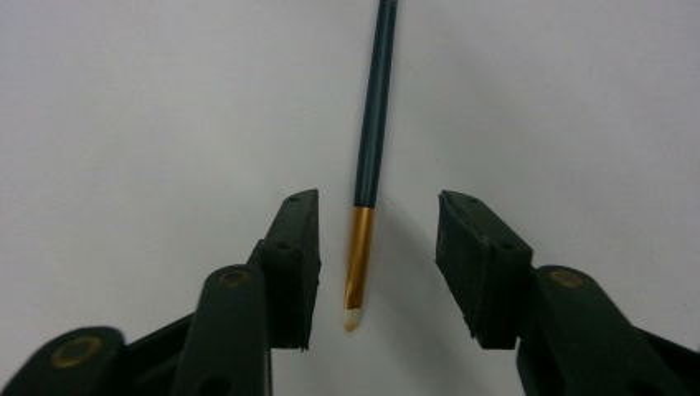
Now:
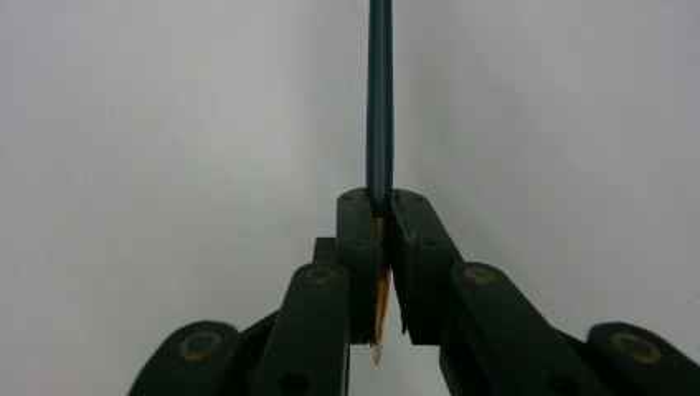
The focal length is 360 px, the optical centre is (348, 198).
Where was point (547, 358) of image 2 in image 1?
on the gripper
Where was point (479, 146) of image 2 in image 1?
[392, 337]
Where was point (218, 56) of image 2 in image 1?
[77, 266]
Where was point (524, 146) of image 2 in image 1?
[443, 331]
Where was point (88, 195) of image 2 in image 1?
out of view
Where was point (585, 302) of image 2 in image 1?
out of view
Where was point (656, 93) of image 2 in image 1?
[584, 252]
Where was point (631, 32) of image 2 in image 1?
[545, 187]
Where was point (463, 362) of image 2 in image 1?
on the gripper
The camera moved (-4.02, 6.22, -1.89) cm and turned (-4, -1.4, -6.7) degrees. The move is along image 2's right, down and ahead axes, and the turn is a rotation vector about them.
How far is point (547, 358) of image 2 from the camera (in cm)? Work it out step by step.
Same point in image 1: it moves with the camera, so can't triangulate
Estimated depth ≈ 5.1 cm
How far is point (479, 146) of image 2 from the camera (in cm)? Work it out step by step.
Same point in image 1: (392, 337)
Lens distortion: small
Corrected for the turn = (392, 337) rotated by (4, 1.4, 6.7) degrees = (385, 314)
Disparity in y = 314 − 146 = 168 px
Pixels from centre = 314 − 198 = 116 px
Depth = (focal length × move down − pixels from centre × move ahead) ÷ disparity = (360 × 6.22 − 116 × (-1.89)) ÷ 168 = (2239.2 − (-219.24)) ÷ 168 = 2458.44 ÷ 168 = 14.6 cm
